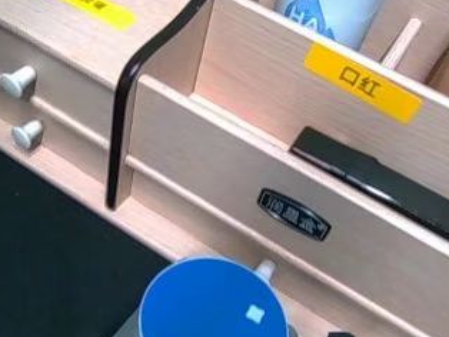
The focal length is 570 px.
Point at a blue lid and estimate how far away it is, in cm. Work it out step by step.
Position in the image: (213, 333)
Edge pixels: (139, 327), (286, 327)
Apparent size = 286 - 139 = 147 px
Actual size ≈ 5.2 cm
Depth = focal length × actual size / apparent size = 570 × 5.2 / 147 = 20.2 cm
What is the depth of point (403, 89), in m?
0.223
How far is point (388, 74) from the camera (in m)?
0.224
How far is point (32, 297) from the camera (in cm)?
25.0
